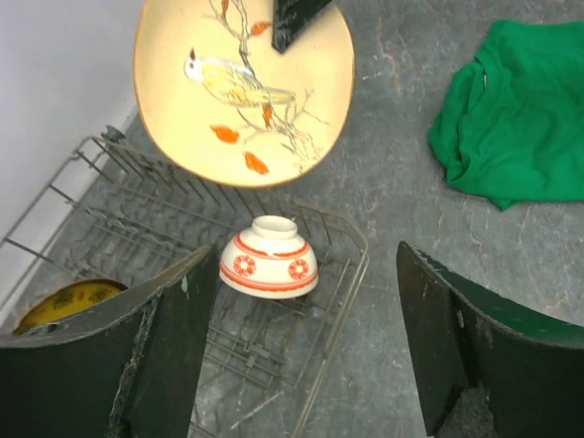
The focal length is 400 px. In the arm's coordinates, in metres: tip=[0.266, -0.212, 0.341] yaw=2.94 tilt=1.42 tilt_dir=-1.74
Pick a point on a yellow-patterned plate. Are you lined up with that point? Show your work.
Yellow-patterned plate: pixel (80, 296)
Spot straight below the gripper: (382, 371)
Gap right in the image ≈ -0.310 m
Gap up in the image ≈ 0.071 m
Image right, in the arm's axes = (cos(yaw), sin(yaw)) = (cos(2.94), sin(2.94)) = (-0.980, 0.200)
Image up, in the arm's axes = (-sin(yaw), cos(yaw)) = (-0.200, -0.980)
Move = gap right × image right + gap up × image up = -0.310 × (-0.980, 0.200) + 0.071 × (-0.200, -0.980) = (0.290, -0.132) m
Target = tip + move = (0.266, -0.212) + (0.290, -0.132) = (0.556, -0.344) m
Length of the move = √(0.290² + (-0.132)²) = 0.319 m
Lined up (within 0.02 m)? 0.319 ≥ 0.02, so no
